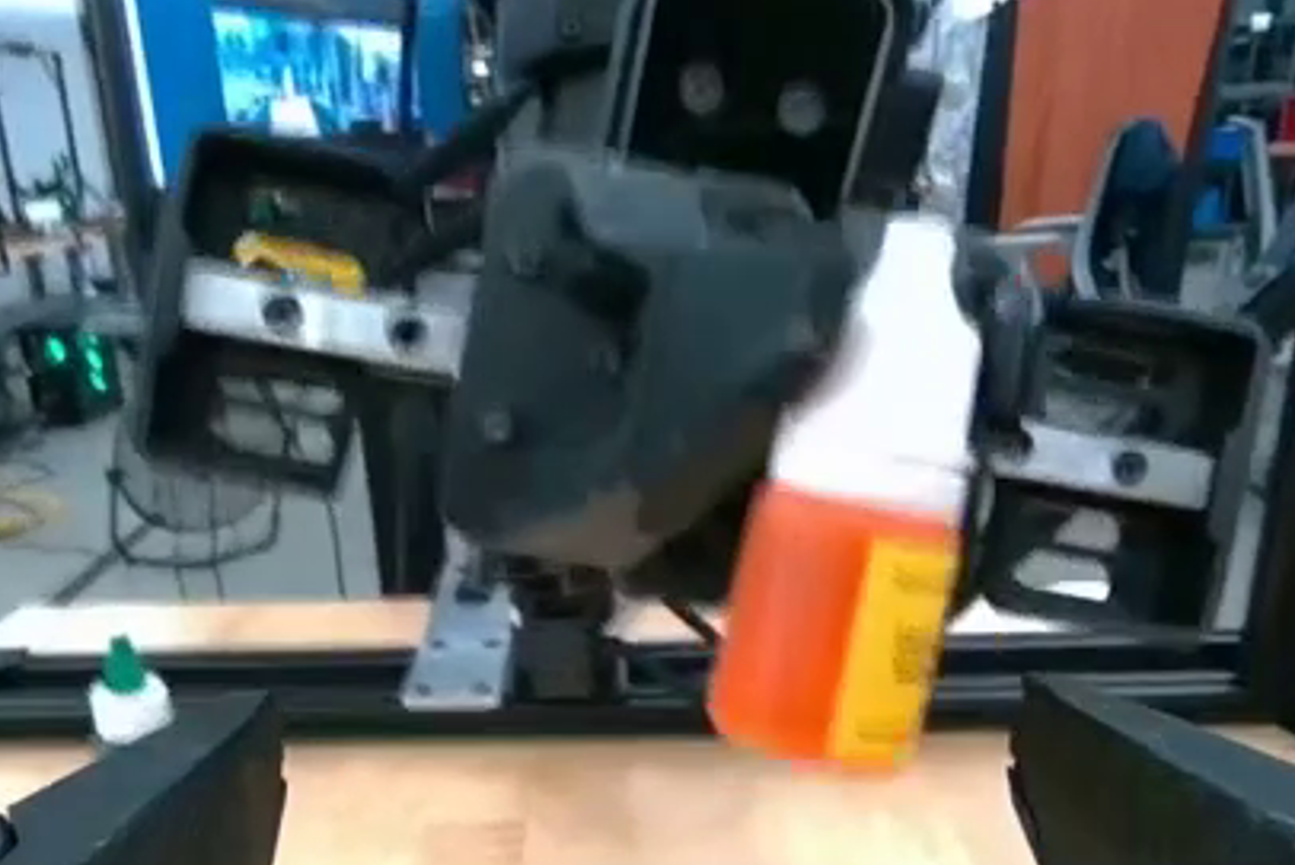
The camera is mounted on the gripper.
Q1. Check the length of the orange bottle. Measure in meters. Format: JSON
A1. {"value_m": 0.047}

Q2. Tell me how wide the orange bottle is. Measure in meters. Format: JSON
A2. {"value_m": 0.016}

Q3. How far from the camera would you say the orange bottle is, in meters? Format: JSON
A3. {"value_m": 0.084}

